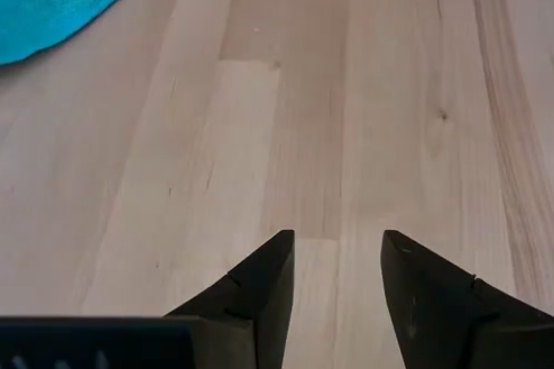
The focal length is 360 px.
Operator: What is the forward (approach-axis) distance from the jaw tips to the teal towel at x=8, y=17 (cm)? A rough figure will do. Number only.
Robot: 23
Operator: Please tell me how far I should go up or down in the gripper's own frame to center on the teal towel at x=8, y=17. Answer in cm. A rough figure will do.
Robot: 9 up
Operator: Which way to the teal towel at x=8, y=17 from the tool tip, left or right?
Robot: left
